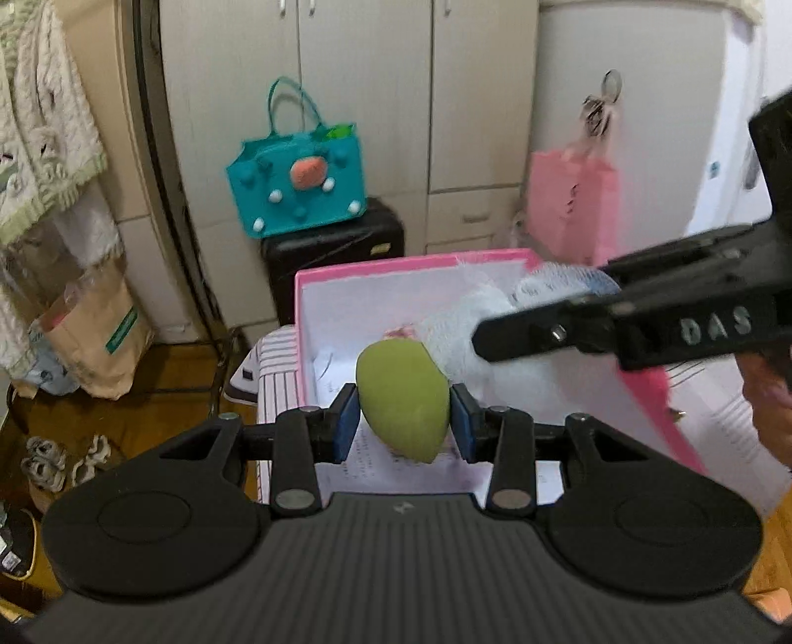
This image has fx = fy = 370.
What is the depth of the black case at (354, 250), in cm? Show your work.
Real size ≈ 34.7 cm
Edge pixels: (269, 284), (404, 231)
Apparent size = √((404 - 269)² + (284 - 231)²) = 145 px
Distance from the camera = focal length × real size / apparent size = 370 × 34.7 / 145 = 88.5 cm
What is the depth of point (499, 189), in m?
1.141
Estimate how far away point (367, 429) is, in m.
0.286
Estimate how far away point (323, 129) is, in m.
0.819
